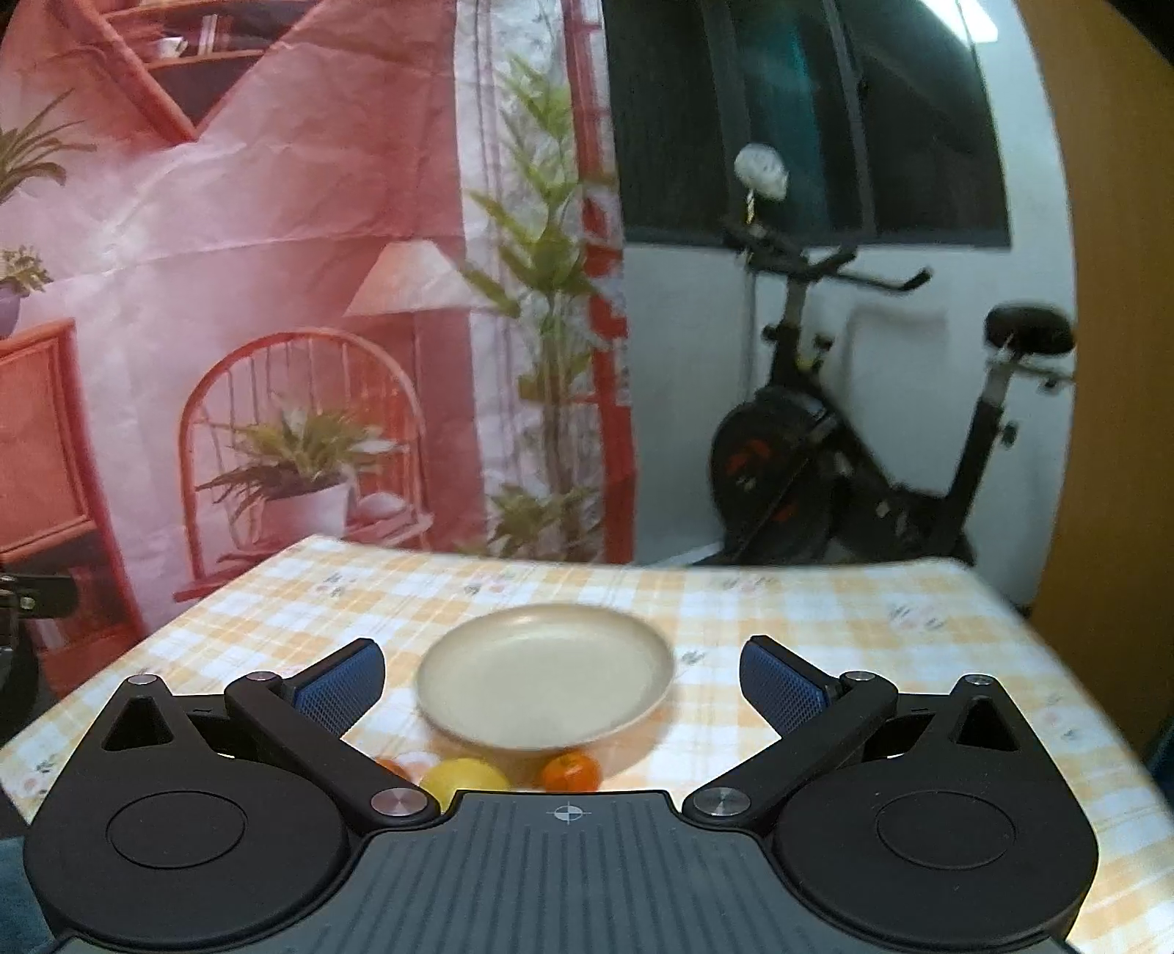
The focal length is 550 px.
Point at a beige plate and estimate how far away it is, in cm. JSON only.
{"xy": [544, 677], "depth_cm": 42.2}
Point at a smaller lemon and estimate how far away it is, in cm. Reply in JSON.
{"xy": [450, 776], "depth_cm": 26.4}
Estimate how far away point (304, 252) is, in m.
0.69
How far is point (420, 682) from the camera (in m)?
0.39
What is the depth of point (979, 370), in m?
1.02
